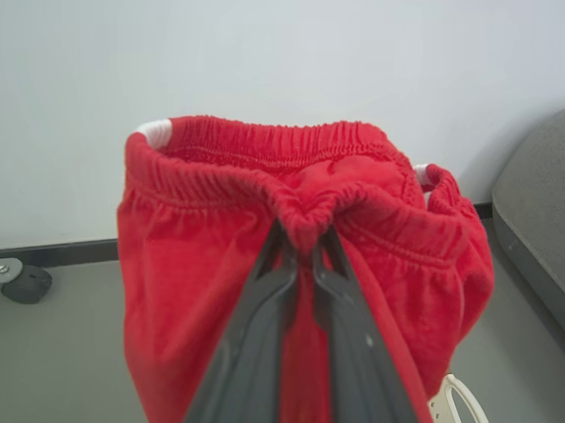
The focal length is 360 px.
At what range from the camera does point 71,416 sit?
0.457 metres

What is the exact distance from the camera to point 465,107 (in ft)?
1.801

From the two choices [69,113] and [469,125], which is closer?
[69,113]

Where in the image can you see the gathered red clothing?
[210, 277]

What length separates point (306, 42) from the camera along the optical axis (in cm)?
43.7

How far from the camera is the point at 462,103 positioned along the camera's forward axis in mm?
542

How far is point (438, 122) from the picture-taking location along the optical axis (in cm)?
56.1

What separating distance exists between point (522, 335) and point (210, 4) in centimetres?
67.7

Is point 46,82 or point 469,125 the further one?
point 469,125

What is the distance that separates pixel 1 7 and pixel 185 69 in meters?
0.186

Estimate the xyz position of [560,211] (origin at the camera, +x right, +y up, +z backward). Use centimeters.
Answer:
(41.6, 0.1, -50.7)

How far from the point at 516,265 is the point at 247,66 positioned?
22.15 inches

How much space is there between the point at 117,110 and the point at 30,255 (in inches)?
12.02

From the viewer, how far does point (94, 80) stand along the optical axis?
422 mm

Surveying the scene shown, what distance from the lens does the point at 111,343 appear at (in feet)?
1.723

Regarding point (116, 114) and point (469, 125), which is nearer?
point (116, 114)

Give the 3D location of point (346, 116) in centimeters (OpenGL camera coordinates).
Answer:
(9.4, 14.0, -52.0)

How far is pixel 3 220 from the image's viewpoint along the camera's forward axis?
53.2 cm
